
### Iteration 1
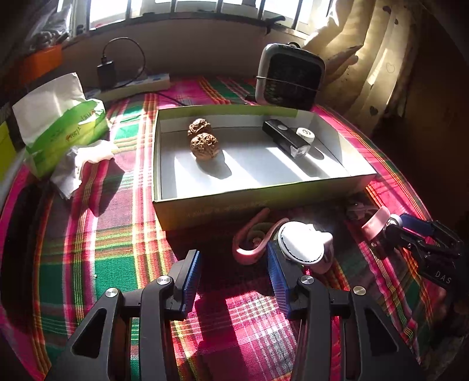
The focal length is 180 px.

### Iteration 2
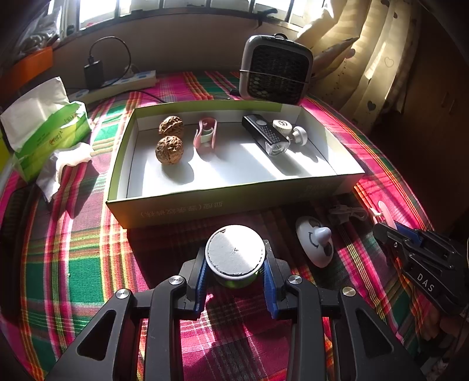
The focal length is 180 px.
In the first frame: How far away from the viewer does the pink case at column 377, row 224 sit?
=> The distance between the camera and the pink case at column 377, row 224 comes out to 14.0 centimetres.

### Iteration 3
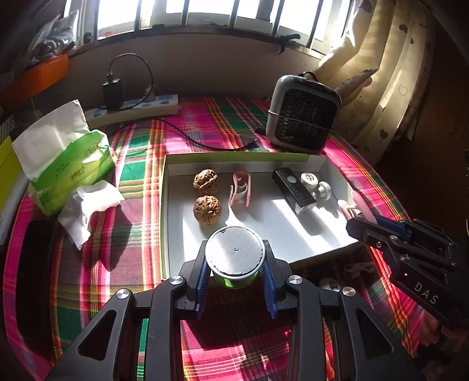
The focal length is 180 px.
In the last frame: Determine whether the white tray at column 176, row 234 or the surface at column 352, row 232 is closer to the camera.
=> In the depth comparison of the white tray at column 176, row 234 and the surface at column 352, row 232, the closer one is the surface at column 352, row 232.
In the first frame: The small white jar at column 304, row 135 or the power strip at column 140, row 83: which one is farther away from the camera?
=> Comparing the power strip at column 140, row 83 and the small white jar at column 304, row 135, the more distant object is the power strip.
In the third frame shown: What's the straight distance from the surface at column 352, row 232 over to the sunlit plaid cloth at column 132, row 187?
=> The actual distance between the surface at column 352, row 232 and the sunlit plaid cloth at column 132, row 187 is close to 24.5 centimetres.
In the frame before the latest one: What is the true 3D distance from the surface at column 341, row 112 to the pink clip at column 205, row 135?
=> A string stretched from the surface at column 341, row 112 to the pink clip at column 205, row 135 would measure 78.5 centimetres.
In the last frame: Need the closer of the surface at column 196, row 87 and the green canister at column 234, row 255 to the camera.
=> Of the surface at column 196, row 87 and the green canister at column 234, row 255, the camera is closer to the green canister at column 234, row 255.
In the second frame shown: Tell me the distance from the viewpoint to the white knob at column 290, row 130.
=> The camera sees the white knob at column 290, row 130 at a depth of 21.7 centimetres.
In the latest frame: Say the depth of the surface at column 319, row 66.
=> The depth of the surface at column 319, row 66 is 40.1 centimetres.
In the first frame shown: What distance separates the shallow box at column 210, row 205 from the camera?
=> The shallow box at column 210, row 205 has a depth from the camera of 12.0 centimetres.
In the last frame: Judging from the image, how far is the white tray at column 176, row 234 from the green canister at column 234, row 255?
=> As the crow flies, the white tray at column 176, row 234 to the green canister at column 234, row 255 is 9.5 centimetres.
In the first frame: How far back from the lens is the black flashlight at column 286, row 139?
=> The photo places the black flashlight at column 286, row 139 at a depth of 20.2 centimetres.
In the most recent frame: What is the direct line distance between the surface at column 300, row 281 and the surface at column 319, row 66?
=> As the crow flies, the surface at column 300, row 281 to the surface at column 319, row 66 is 60.5 centimetres.
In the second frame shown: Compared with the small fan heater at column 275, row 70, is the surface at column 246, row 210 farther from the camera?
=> no
